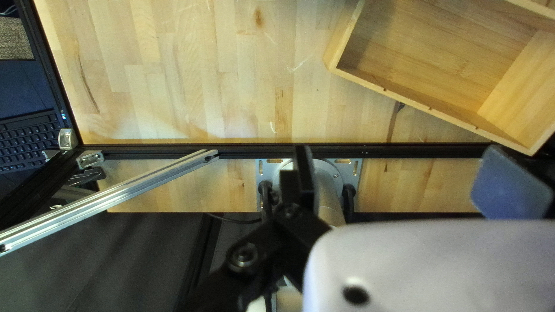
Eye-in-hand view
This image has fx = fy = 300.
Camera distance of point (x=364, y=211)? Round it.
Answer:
The range from the camera to point (x=364, y=211) is 59 cm.
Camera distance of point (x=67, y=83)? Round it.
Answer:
The range from the camera to point (x=67, y=83) is 47 cm.
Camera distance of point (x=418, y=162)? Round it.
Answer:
The range from the camera to point (x=418, y=162) is 54 cm.
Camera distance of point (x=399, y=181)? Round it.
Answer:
The range from the camera to point (x=399, y=181) is 56 cm.
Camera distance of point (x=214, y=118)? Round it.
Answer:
The range from the camera to point (x=214, y=118) is 50 cm.
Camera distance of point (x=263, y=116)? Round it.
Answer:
The range from the camera to point (x=263, y=116) is 49 cm.
